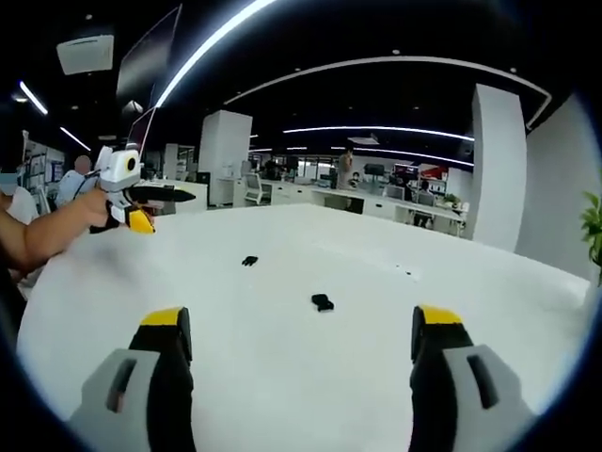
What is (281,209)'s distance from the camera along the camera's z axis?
88.3 centimetres

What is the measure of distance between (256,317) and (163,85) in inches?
177.68

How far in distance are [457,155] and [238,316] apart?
5.72 metres

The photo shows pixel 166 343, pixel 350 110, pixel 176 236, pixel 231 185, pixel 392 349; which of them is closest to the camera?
pixel 166 343

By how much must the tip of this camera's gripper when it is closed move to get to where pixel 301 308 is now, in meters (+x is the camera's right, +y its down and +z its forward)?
(-0.010, 0.043, 0.095)

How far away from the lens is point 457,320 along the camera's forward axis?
2.79 inches

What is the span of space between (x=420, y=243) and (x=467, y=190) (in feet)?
16.75

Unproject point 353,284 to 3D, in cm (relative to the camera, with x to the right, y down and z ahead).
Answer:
(8.1, 9.0, 28.5)

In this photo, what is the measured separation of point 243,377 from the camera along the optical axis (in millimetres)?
119

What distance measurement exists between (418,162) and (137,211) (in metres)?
5.51

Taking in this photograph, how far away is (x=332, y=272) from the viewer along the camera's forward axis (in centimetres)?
32.2

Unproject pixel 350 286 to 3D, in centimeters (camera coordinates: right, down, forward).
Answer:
(7.5, 9.1, 28.0)

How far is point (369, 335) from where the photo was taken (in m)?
0.18

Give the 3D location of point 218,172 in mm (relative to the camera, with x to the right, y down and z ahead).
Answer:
(-1935, -1254, 4332)

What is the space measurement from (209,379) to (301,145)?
16.491 feet

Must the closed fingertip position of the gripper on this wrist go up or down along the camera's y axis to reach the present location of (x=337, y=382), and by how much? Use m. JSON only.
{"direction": "down", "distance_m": 0.072}

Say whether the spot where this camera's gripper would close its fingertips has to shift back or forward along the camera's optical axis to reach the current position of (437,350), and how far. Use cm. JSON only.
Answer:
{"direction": "back", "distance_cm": 7.1}

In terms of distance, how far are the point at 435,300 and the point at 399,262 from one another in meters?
0.15

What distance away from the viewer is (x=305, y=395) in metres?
0.11

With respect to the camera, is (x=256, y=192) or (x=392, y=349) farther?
(x=256, y=192)

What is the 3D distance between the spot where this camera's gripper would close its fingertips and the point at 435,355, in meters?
0.09

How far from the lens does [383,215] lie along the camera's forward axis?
2.08 metres

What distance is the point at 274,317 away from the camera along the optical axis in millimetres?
202

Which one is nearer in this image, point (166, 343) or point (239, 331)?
point (166, 343)

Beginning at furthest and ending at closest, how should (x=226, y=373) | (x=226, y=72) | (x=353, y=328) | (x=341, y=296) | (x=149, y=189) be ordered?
1. (x=226, y=72)
2. (x=149, y=189)
3. (x=341, y=296)
4. (x=353, y=328)
5. (x=226, y=373)

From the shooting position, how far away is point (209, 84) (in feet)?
9.29
